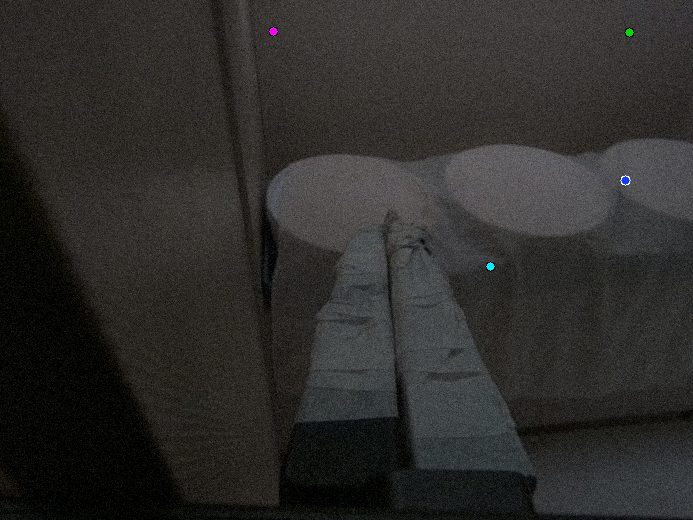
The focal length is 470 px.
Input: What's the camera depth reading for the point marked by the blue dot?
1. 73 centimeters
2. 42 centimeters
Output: 1.
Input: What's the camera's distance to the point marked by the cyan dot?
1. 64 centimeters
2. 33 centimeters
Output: 1.
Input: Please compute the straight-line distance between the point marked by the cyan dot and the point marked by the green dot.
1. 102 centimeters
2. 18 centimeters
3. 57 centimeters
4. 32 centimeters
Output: 3.
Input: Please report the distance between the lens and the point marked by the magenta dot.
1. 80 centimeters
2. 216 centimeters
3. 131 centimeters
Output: 1.
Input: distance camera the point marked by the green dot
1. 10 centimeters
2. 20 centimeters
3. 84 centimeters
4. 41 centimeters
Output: 3.
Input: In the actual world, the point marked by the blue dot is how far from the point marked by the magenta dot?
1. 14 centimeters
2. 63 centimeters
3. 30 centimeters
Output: 2.
